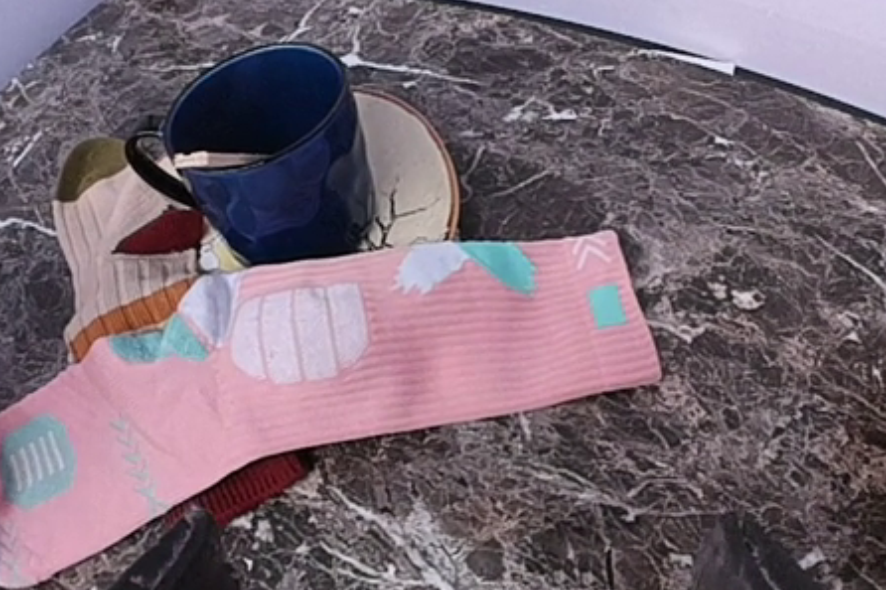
(1) If we cropped this photo down to only its left half, would the pink ribbed fabric sock at (279, 358) still be in it?
Solution: yes
(2) If x were measured rightward from the left edge, which of the pink ribbed fabric sock at (279, 358) and the image centre would have the higher x, the centre or the object?
Solution: the centre
